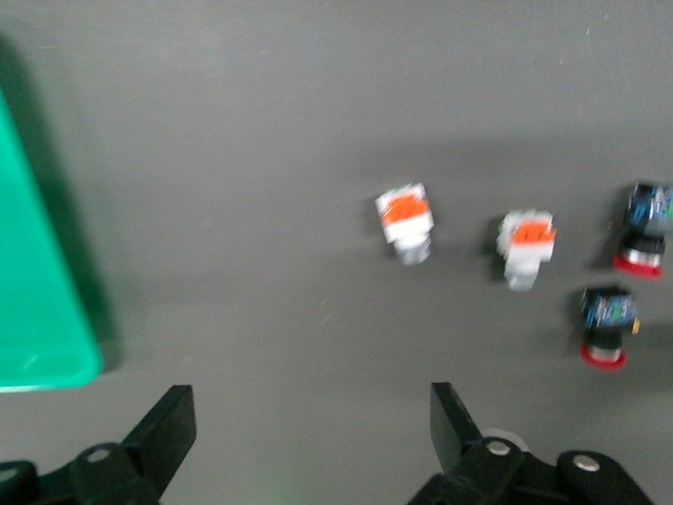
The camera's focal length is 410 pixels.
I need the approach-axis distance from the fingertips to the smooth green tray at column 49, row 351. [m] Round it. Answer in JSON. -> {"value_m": 0.26}
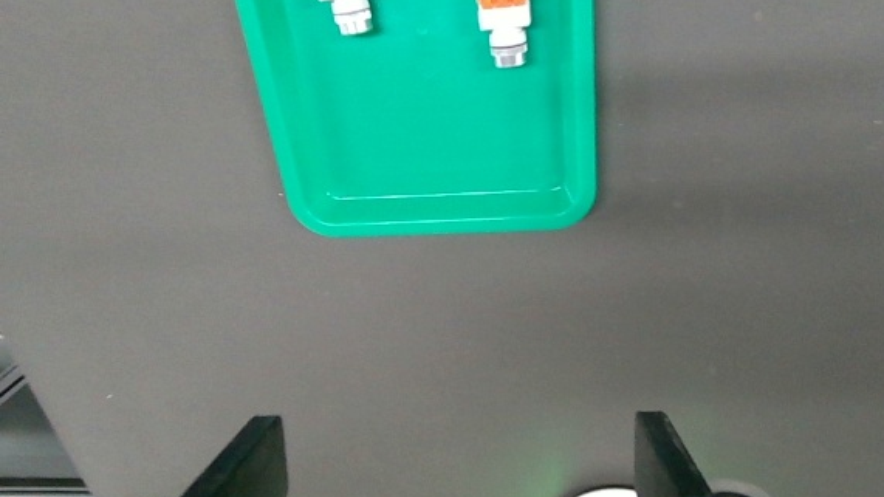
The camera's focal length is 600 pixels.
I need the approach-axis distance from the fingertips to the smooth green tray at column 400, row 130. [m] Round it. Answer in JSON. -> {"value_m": 0.36}
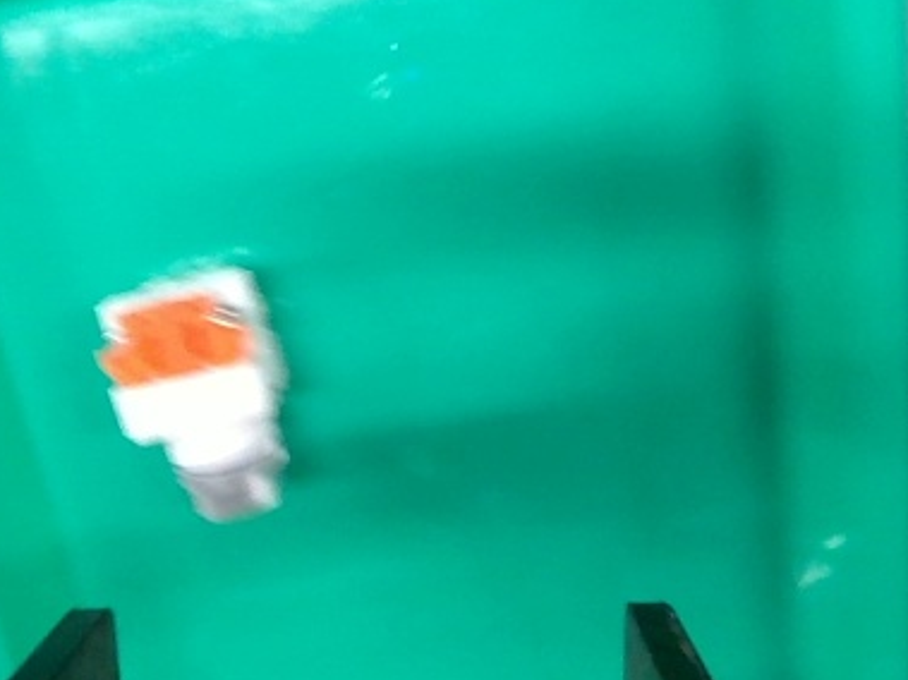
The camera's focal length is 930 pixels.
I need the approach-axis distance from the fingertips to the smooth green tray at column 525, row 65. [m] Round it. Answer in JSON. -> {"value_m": 0.09}
